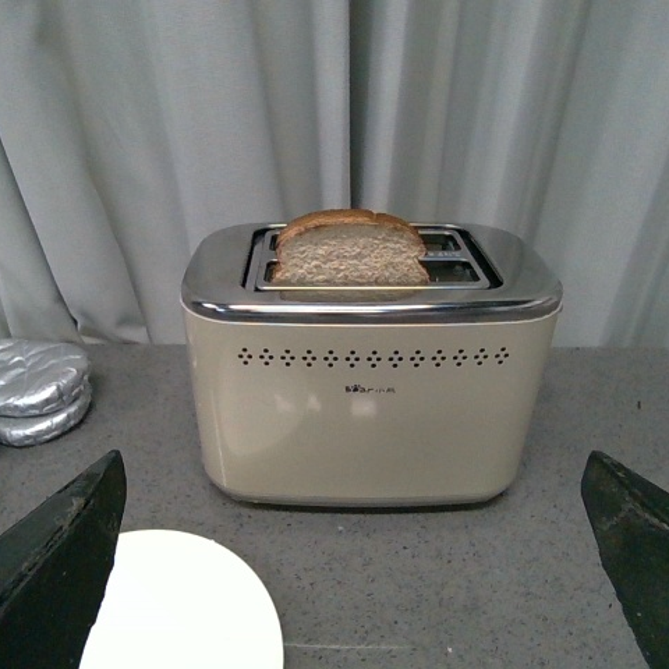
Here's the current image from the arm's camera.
How long would a straight line from the beige toaster seen at (x=368, y=396) to the bread seen at (x=351, y=248) be (metres)? Just the number. 0.096
How far is the beige toaster from where the picture was taken (metres)? Just the number. 0.364
The bread length (metres)? Just the number. 0.095
Looking at the bread, how wide is it (metres)? Just the number. 0.048
In this picture, how far from the camera is the plate (metres)? Just the number. 0.361
depth of the bread
(in metres) Just the number. 0.348
